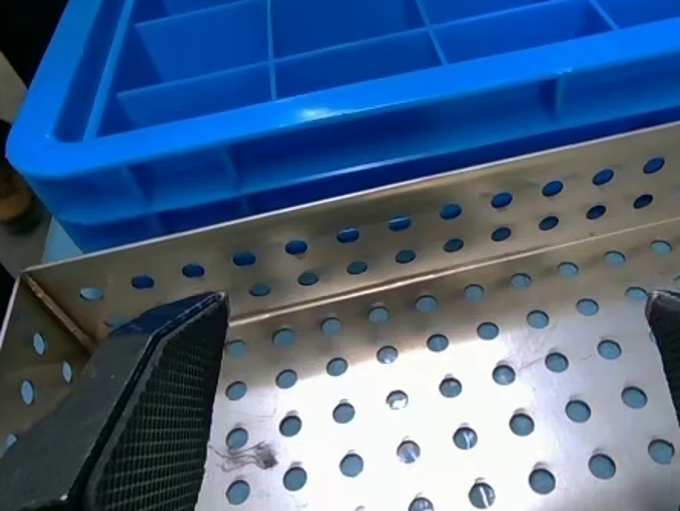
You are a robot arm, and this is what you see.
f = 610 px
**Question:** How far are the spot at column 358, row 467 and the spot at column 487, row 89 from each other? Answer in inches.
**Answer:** Approximately 4.1 in.

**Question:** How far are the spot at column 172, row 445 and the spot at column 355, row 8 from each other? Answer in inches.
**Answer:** Approximately 8.5 in.

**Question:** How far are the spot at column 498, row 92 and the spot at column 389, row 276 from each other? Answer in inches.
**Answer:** Approximately 2.5 in.

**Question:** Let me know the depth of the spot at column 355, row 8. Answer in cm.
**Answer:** Approximately 24.9 cm.

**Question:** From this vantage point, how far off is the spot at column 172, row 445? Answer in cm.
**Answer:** Approximately 7.6 cm.

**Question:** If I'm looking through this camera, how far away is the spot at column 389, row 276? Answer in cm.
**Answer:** Approximately 18.9 cm.

